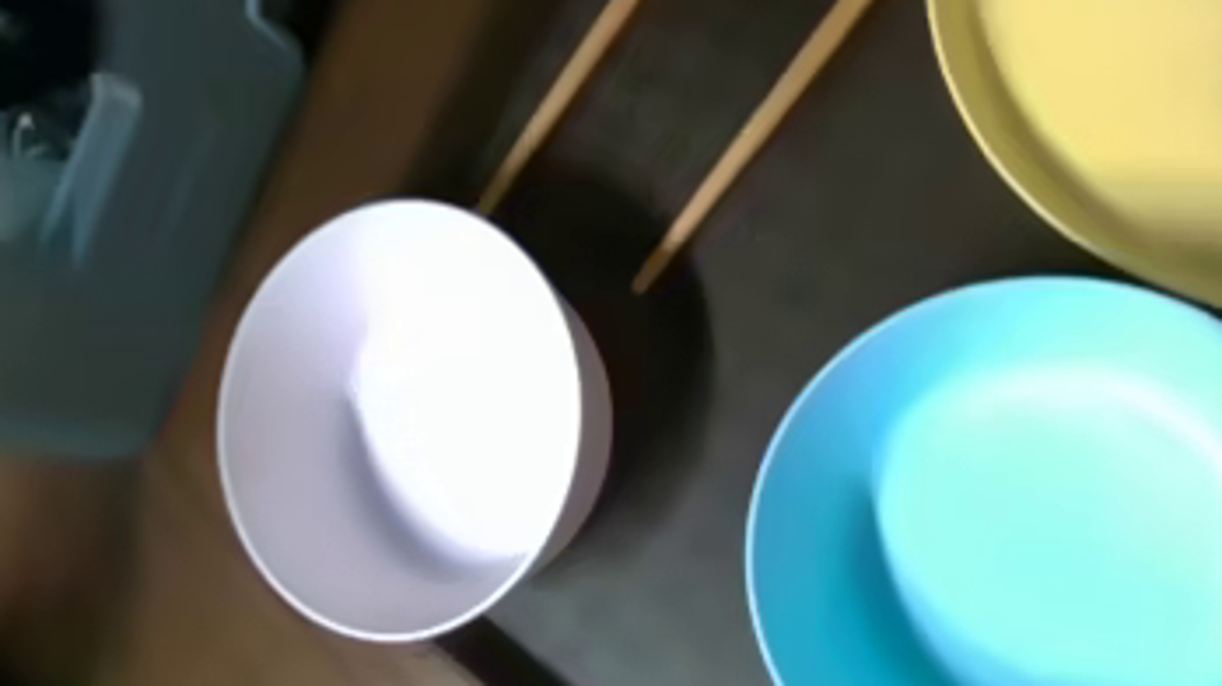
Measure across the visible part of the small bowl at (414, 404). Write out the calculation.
Real size ≈ 11.5 cm
Edges: (275, 267), (524, 575)
Size in the image = √((524 - 275)² + (575 - 267)²) = 396 px
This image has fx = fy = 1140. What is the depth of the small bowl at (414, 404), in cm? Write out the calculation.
Distance = focal length × real size / size in the image = 1140 × 11.5 / 396 = 33.1 cm
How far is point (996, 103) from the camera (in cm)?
27.7
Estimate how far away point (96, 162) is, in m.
0.355
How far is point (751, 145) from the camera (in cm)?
31.2
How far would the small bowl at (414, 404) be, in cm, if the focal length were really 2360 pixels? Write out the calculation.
Distance = focal length × real size / size in the image = 2360 × 11.5 / 396 = 68.5 cm
